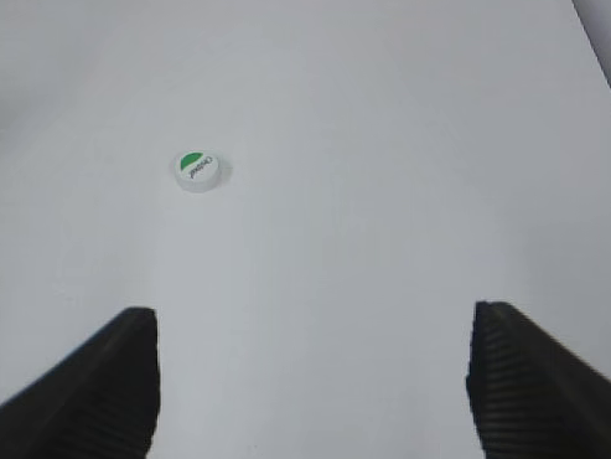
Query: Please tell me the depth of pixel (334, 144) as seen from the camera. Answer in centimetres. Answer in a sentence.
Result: From the lens, pixel (334, 144) is about 46.5 centimetres away.
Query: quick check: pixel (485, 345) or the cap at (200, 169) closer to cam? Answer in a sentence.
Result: Comparing pixel (485, 345) with the cap at (200, 169), the nearer to the camera is pixel (485, 345).
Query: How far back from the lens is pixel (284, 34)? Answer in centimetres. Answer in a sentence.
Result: Seen from the camera, pixel (284, 34) lies at a depth of 54.0 centimetres.
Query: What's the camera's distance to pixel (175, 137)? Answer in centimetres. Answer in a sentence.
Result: The range from the camera to pixel (175, 137) is 45.9 centimetres.
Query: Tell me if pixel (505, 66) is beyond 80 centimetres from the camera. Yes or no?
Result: no
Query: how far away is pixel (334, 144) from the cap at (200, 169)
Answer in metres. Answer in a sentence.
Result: Pixel (334, 144) lies at a distance from the cap at (200, 169) of about 0.105 metres.
